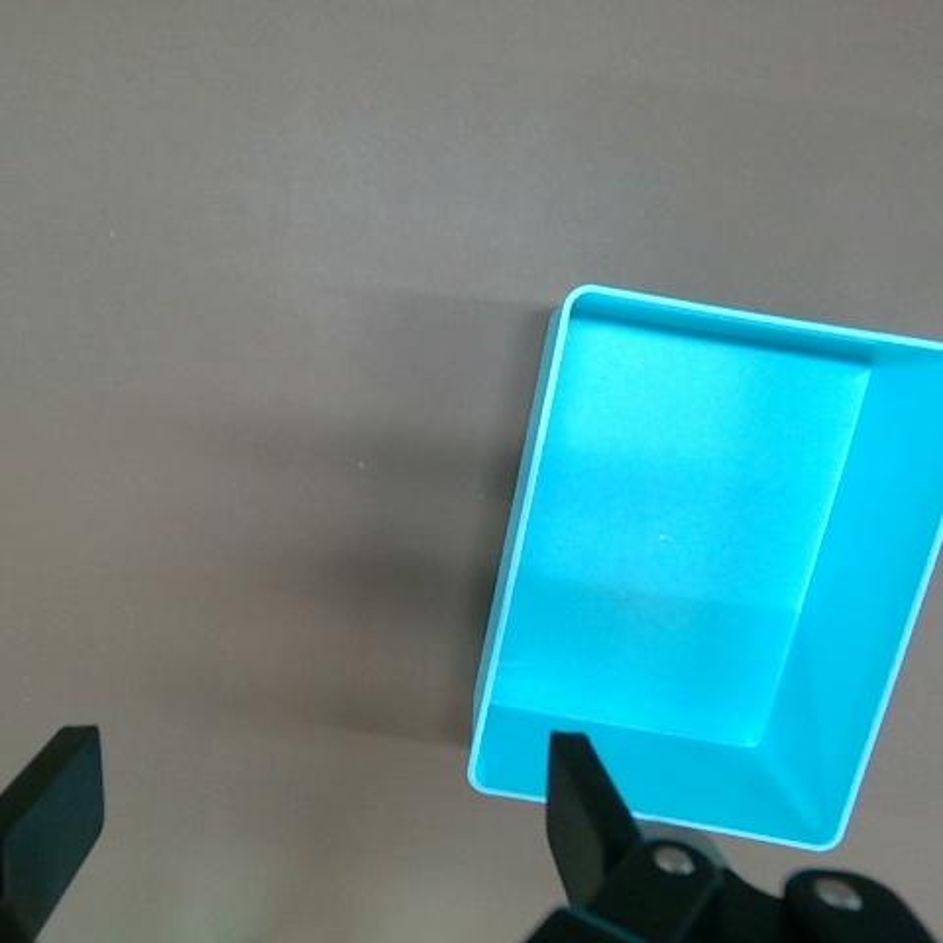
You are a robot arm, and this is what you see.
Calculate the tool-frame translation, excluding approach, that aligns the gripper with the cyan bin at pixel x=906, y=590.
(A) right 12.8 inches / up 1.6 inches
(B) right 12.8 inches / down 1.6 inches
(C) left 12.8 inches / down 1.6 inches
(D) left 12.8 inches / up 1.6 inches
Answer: (B) right 12.8 inches / down 1.6 inches
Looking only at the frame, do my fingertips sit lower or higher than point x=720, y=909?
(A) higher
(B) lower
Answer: (A) higher
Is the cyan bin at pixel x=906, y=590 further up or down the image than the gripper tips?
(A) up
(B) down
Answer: (A) up
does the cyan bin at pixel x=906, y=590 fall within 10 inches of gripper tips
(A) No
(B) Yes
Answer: (A) No
